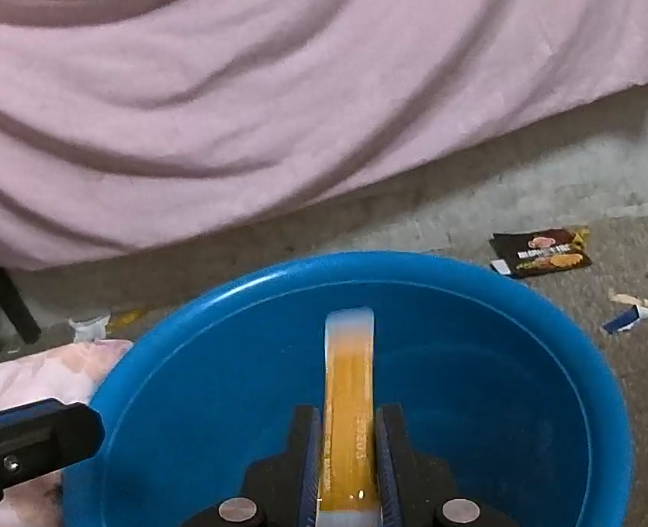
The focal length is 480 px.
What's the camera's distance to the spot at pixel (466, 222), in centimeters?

Approx. 103.5 centimeters.

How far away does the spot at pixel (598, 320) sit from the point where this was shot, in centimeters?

Approx. 77.9 centimeters.

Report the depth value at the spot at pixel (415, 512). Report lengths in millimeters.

Approx. 78 millimeters.

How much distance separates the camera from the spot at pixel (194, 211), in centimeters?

Approx. 90.1 centimeters.

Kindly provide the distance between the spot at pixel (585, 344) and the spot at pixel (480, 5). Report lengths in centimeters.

Approx. 69.8 centimeters.

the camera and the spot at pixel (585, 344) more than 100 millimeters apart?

Yes.

